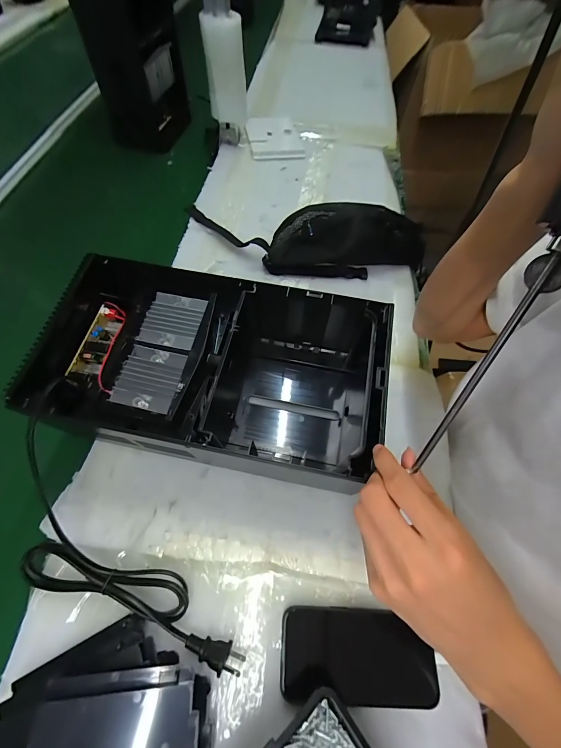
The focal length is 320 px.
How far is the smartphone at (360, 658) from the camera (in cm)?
31.2
